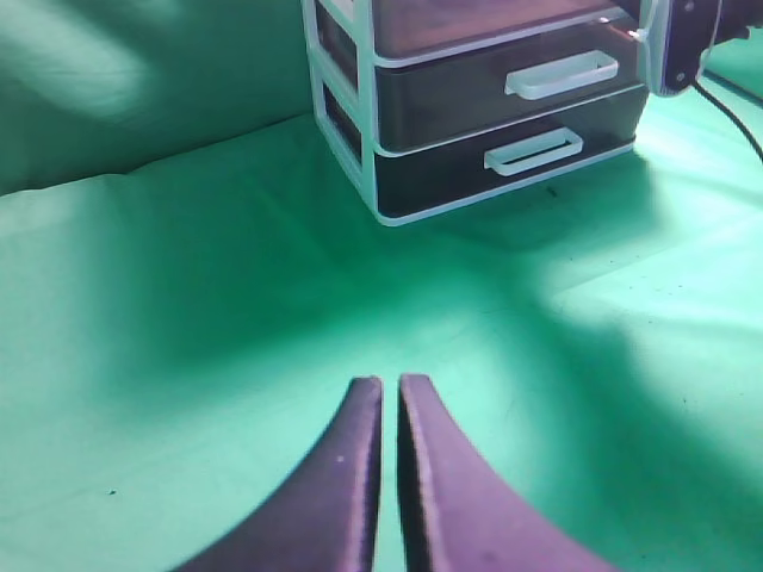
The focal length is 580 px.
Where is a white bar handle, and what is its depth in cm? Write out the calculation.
Position in the image: (537, 151)
Edge pixels: (486, 167), (580, 138)
Apparent size = √((580 - 486)² + (167 - 138)²) = 98 px
True size ≈ 10.8 cm
Depth = focal length · true size / apparent size = 580 · 10.8 / 98 = 63.9 cm
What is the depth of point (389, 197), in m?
0.610
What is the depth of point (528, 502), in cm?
43.6
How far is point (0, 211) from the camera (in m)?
0.650
